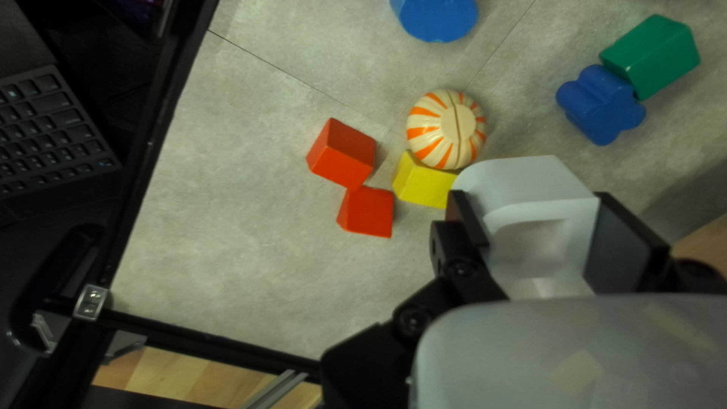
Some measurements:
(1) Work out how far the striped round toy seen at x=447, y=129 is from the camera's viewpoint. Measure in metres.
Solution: 0.263
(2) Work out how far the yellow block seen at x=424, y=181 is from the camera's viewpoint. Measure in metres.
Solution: 0.300
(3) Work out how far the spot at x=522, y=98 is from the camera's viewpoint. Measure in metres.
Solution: 0.303
